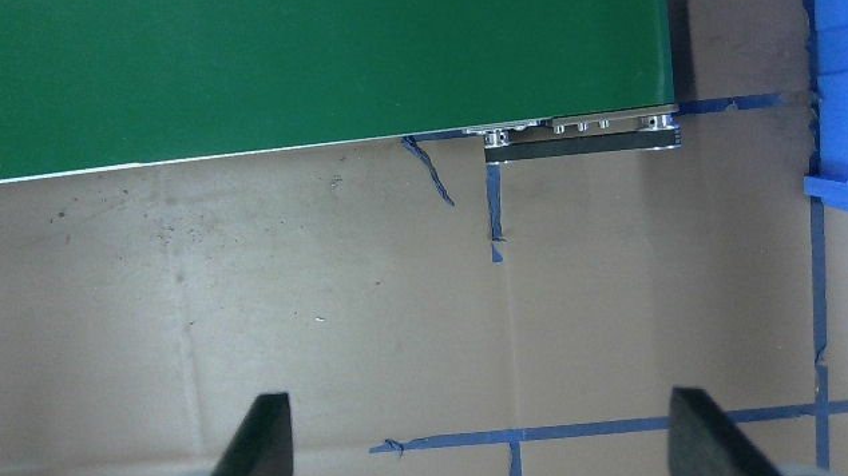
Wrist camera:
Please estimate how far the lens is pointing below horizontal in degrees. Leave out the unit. 79
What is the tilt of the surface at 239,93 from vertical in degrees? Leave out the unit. 87
